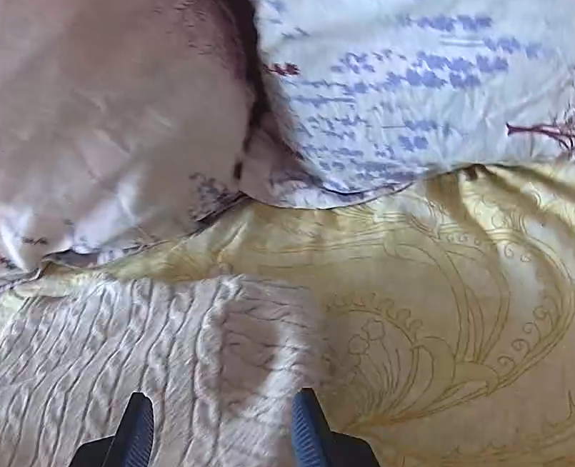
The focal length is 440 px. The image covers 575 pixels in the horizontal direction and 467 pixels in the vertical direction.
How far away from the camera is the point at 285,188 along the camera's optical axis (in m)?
0.324

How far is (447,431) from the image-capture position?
0.585ft

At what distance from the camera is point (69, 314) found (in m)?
0.269

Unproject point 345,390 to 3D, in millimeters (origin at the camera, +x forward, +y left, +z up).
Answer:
(209, -30, -77)

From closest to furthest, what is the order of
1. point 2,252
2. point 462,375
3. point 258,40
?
point 462,375 → point 258,40 → point 2,252

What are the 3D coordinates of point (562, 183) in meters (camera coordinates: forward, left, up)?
(0.248, -0.182, 0.038)

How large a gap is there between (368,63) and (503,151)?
0.096 metres

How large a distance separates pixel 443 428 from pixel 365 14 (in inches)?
8.12

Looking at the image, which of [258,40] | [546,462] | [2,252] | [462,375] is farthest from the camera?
[2,252]

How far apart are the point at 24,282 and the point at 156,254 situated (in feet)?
0.537

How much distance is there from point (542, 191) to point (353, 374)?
0.169 meters

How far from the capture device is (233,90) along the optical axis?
279 millimetres

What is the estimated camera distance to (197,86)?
0.263m

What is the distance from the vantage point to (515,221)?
0.788 ft

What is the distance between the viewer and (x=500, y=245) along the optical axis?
9.32 inches

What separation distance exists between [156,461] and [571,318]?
0.213 meters

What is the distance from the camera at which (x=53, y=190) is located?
0.897 ft

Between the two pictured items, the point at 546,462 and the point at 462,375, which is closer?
the point at 546,462

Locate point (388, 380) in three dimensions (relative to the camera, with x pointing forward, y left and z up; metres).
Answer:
(0.206, -0.052, -0.071)

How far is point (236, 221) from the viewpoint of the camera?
1.074 feet

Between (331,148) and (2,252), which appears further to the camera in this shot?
(2,252)

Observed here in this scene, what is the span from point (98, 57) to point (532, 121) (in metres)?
0.252

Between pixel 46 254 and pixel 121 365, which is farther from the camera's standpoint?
pixel 46 254
